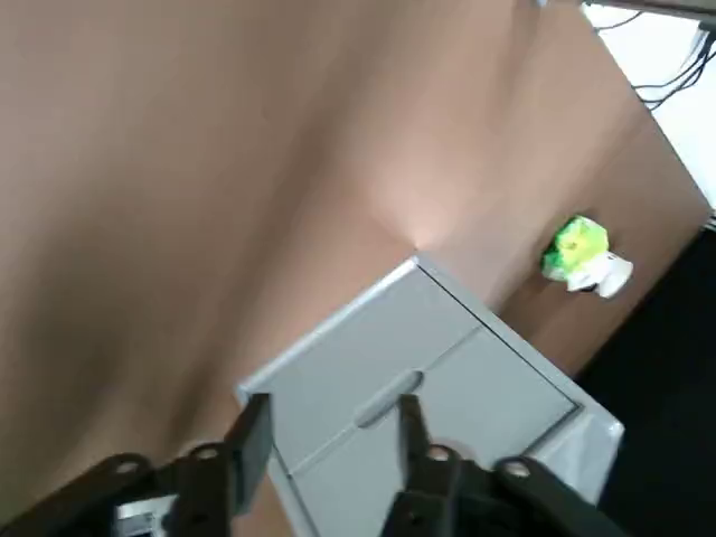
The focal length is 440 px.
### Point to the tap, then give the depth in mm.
This photo doesn't show any tap.

### Estimate how far from the lens the drawer at pixel <348, 380> is. A rough figure will do.
565 mm

